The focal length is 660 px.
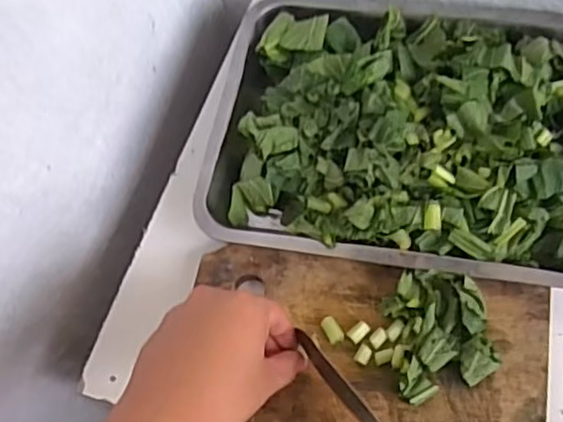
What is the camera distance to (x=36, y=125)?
1.650 ft

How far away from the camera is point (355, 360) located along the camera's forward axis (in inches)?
19.16

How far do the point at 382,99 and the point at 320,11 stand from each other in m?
0.12

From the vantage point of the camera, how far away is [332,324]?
0.50 metres

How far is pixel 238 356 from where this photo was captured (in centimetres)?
40.4

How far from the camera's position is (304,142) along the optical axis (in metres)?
0.55

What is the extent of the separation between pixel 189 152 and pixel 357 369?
258 mm

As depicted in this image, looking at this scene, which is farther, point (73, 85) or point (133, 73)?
point (133, 73)

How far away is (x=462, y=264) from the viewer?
0.50 m

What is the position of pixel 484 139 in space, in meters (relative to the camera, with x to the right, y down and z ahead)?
(0.166, -0.059, 0.523)

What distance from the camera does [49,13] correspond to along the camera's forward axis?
487 mm

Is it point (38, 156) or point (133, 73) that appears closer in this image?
point (38, 156)

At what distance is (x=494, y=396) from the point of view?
1.504 ft

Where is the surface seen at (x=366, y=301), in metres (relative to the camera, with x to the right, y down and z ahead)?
(0.068, 0.071, 0.510)

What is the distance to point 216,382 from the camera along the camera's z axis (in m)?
0.39

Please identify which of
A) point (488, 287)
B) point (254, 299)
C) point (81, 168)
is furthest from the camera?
point (81, 168)

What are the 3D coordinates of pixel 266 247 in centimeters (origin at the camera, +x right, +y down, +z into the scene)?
(-1.0, 3.0, 53.7)

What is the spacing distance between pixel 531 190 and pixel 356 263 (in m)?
0.15

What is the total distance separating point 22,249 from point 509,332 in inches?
14.67

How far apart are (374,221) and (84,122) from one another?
0.815ft

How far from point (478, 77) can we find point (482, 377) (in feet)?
0.79

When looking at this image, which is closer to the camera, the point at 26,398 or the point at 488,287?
the point at 488,287

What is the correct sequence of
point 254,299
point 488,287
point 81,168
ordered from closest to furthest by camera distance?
point 254,299, point 488,287, point 81,168
